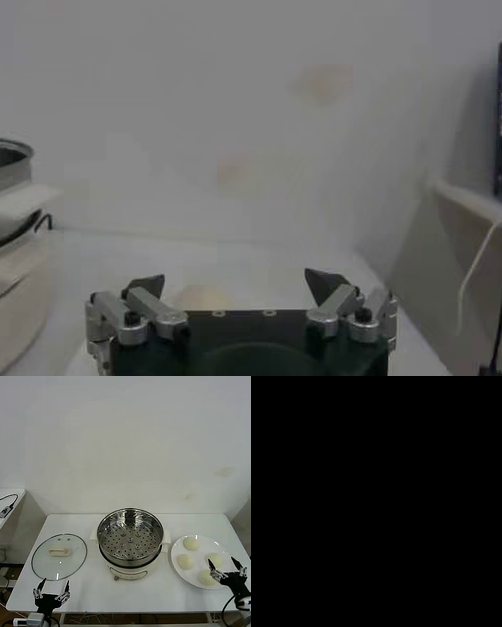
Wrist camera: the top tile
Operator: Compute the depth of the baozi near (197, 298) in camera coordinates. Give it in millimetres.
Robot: 486 mm.
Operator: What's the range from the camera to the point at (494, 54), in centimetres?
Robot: 63.1 cm.
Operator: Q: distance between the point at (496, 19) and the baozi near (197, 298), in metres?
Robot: 0.656 m.
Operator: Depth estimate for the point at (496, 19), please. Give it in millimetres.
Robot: 616 mm.
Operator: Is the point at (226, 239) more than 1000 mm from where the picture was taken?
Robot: Nope.
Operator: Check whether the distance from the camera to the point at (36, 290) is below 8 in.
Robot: Nope.
